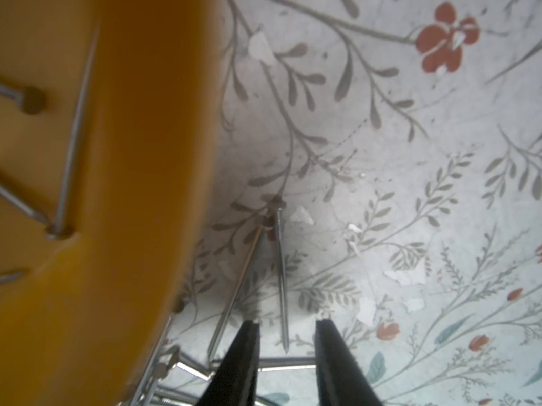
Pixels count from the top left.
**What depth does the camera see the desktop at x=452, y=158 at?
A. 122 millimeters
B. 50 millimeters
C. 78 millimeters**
C

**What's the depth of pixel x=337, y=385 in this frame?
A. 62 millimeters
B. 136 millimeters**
A

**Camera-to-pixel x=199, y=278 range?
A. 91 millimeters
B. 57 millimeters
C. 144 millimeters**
A

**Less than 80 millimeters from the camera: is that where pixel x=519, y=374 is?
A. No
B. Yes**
A

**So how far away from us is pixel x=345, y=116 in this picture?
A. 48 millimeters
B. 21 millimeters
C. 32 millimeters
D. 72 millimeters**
D

